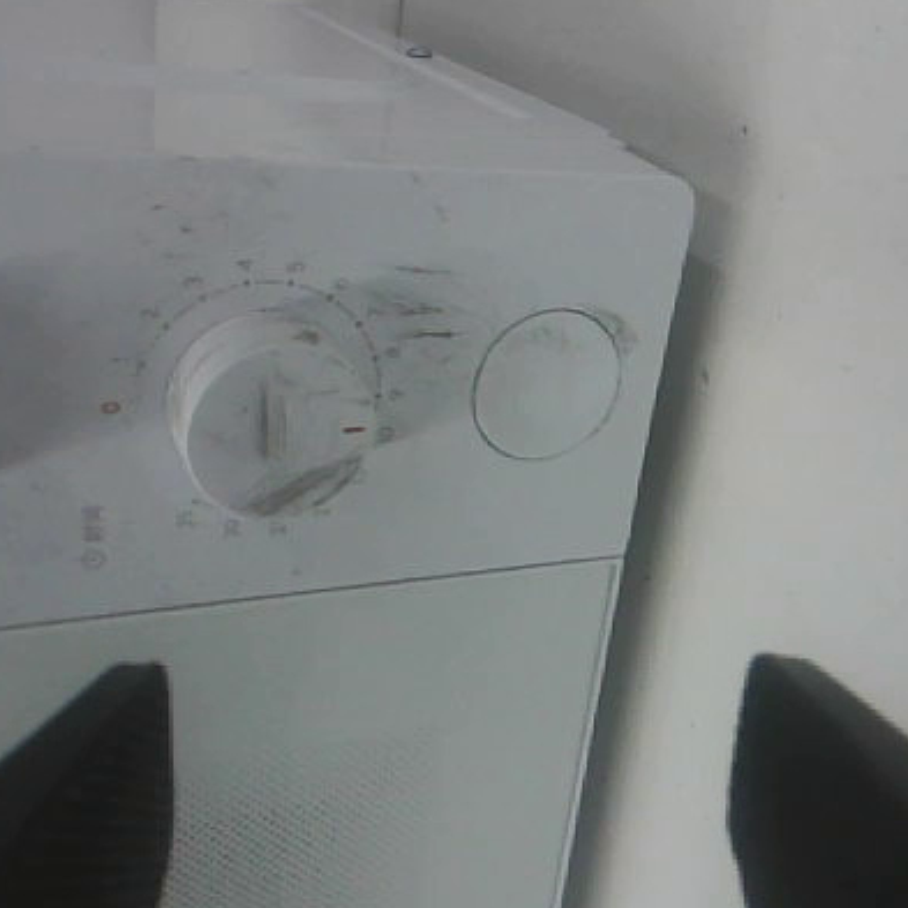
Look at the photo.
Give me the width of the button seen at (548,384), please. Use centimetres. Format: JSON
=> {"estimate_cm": 3.5}
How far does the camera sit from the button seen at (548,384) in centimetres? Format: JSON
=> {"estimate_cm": 24.8}
